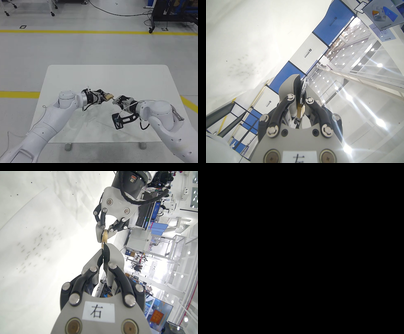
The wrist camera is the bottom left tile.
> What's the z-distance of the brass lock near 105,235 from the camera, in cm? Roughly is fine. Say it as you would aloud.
seventeen centimetres
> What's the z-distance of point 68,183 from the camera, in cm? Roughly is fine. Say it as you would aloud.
twenty centimetres
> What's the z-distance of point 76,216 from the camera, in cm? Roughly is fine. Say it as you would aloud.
twenty-six centimetres
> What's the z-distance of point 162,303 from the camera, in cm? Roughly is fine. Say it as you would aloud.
one hundred fifty-nine centimetres
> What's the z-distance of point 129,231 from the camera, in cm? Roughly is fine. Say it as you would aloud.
three hundred forty-one centimetres
